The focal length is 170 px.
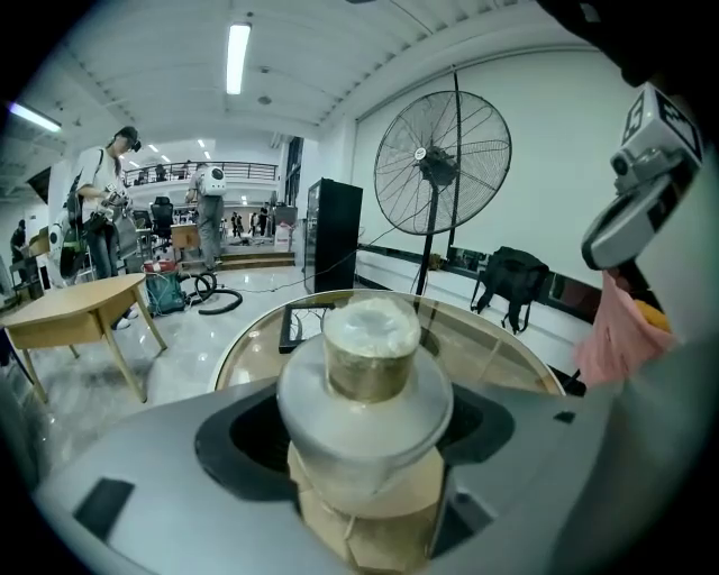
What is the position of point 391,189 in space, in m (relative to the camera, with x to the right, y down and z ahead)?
(0.196, -0.581, 0.908)

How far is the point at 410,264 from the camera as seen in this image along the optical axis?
1737mm

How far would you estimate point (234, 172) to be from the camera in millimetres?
5606

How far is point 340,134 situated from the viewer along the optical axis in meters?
2.214

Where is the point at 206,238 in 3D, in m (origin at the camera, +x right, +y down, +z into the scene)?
(-2.082, -0.669, 1.811)

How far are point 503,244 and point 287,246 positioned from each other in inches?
132.05

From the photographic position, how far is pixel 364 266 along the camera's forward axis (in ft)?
7.382

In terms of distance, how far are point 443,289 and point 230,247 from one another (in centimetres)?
386.7

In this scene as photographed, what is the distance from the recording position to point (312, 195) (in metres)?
1.398

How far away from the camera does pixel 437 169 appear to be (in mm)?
718

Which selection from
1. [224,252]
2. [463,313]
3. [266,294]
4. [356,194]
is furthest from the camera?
[224,252]

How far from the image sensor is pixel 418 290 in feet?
3.274

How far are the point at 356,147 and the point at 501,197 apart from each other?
2.299 metres

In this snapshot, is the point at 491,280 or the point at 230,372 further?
the point at 491,280

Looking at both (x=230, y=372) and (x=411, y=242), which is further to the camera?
(x=411, y=242)

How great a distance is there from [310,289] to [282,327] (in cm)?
139.9

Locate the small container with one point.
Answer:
(365, 386)

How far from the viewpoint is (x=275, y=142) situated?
5.745 metres
